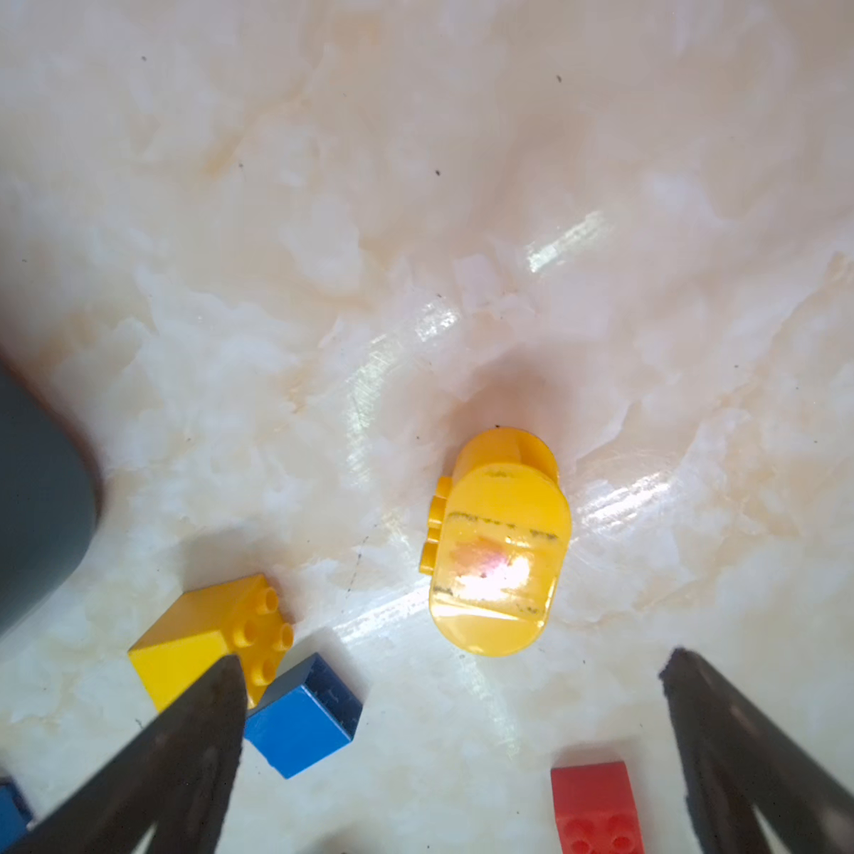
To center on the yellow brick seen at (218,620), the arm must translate left.
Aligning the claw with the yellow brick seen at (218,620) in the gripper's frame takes 8 cm to the left and 5 cm down.
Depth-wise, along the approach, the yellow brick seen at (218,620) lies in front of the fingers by 6 cm.
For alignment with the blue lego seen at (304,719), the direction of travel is left.
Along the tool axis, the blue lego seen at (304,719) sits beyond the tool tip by 6 cm.
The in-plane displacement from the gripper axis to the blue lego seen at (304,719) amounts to 6 cm to the left and 10 cm down.
